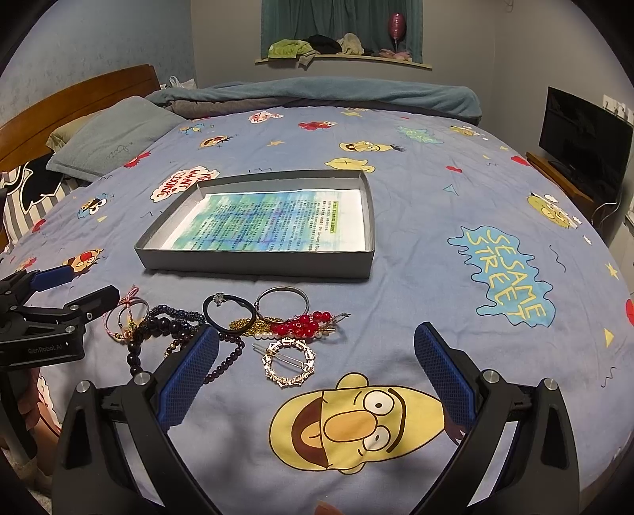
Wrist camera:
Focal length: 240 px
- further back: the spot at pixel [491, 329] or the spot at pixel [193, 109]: spot at pixel [193, 109]
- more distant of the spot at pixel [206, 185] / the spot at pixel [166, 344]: spot at pixel [206, 185]
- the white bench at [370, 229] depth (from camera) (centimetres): Can't see any white bench
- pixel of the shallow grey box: [253, 263]
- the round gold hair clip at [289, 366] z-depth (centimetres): 18
